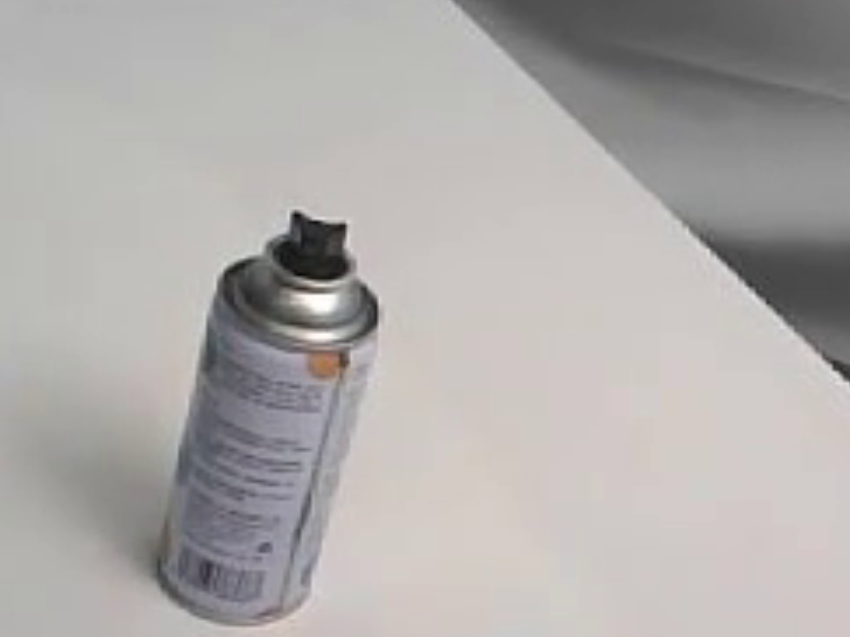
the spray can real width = 2.1in
